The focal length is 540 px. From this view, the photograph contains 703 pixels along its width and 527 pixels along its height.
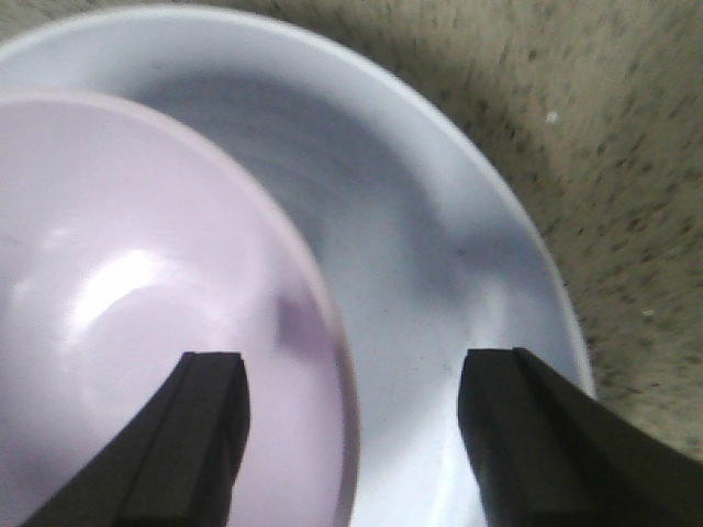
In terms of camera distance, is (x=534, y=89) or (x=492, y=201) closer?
(x=492, y=201)

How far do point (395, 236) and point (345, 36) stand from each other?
6.5 cm

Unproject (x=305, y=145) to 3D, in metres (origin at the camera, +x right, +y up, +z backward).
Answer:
(-0.013, 0.030, -0.159)

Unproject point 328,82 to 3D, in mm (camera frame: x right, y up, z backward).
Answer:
(-6, 44, -145)

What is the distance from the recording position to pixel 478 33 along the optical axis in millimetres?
165

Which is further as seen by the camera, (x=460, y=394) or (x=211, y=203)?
(x=211, y=203)

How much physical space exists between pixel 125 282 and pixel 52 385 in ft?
0.13

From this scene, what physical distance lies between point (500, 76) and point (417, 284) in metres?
0.07

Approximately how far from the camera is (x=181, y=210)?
14.8 cm

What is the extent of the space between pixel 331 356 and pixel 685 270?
0.356ft

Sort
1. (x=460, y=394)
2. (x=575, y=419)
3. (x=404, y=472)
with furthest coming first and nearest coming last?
(x=404, y=472)
(x=460, y=394)
(x=575, y=419)

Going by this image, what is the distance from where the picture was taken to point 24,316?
0.16m

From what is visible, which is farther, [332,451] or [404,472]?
[404,472]

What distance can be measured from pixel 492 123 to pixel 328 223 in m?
0.06

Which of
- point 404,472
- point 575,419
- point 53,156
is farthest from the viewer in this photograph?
point 404,472

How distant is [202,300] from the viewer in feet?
0.53

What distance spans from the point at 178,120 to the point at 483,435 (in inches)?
4.82

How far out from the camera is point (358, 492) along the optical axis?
15.8 cm

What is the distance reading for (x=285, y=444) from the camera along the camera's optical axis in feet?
0.48

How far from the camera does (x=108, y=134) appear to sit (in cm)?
12.5

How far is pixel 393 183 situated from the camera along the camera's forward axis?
153 millimetres

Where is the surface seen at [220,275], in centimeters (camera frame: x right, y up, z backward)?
(-3.8, -0.8, -15.8)

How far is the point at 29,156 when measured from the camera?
0.428 ft
